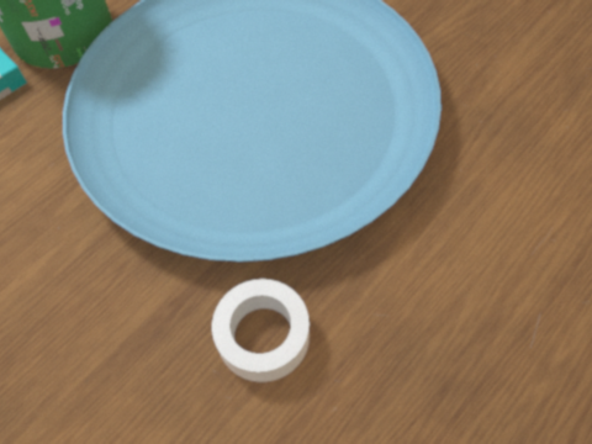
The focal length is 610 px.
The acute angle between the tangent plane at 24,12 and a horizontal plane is 90 degrees.
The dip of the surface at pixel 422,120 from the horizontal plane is 32 degrees.
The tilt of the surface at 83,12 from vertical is 0 degrees.
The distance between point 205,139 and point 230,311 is 12.6 centimeters.
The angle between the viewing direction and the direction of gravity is 30 degrees.
